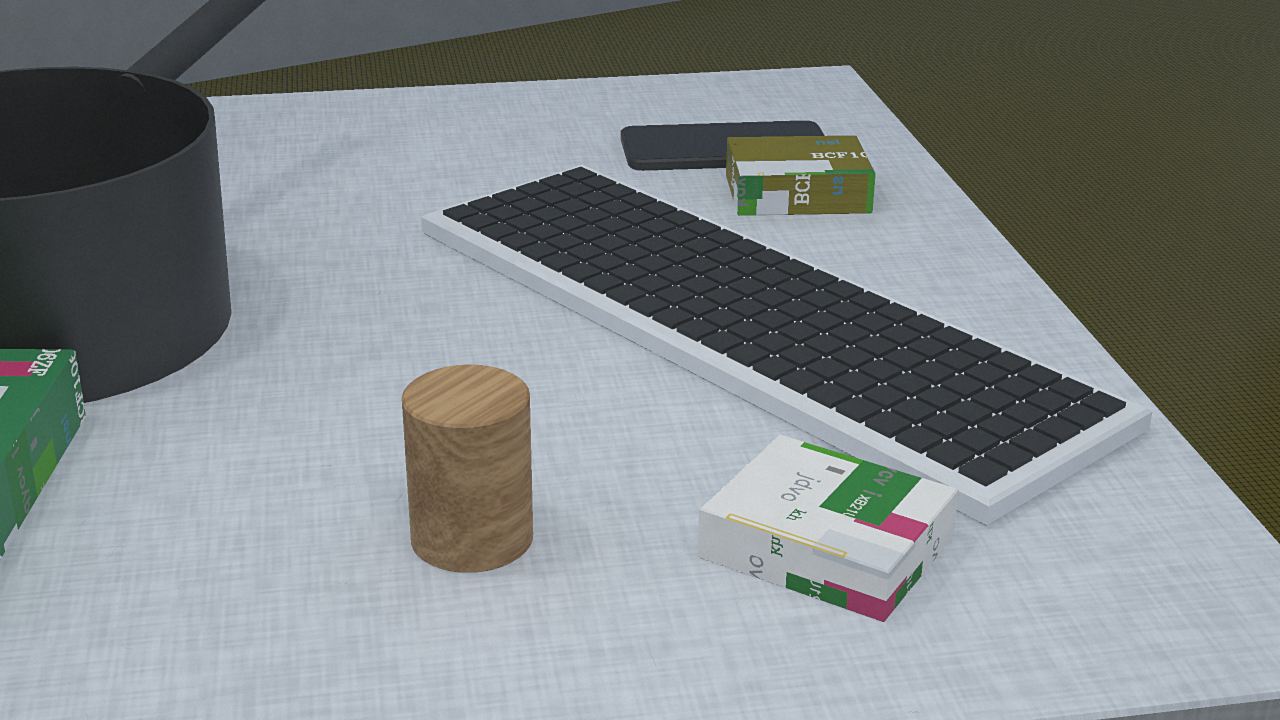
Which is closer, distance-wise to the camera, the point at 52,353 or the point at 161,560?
the point at 161,560

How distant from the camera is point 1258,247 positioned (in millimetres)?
2665

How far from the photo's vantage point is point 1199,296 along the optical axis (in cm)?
250.8

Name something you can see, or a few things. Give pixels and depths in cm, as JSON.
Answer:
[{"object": "phone", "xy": [698, 142], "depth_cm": 118.1}, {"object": "cylinder", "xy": [468, 467], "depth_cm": 71.5}]

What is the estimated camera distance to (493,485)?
72.3 cm

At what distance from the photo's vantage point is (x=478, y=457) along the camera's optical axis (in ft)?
2.342

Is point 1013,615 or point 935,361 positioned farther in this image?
point 935,361

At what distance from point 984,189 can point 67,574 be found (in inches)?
90.96

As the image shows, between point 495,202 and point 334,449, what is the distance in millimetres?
276

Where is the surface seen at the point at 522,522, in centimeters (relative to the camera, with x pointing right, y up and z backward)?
(-5.1, -7.1, -74.5)

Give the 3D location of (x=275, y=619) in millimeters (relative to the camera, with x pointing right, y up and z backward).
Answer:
(-151, -108, -711)

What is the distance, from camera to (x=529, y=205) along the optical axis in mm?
1058

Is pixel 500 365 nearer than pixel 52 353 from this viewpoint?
No

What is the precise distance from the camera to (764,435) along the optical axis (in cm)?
84.7

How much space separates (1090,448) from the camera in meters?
0.816

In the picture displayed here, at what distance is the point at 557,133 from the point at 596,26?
8.183ft

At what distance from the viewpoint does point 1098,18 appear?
3.735 m

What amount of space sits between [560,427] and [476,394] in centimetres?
12.8
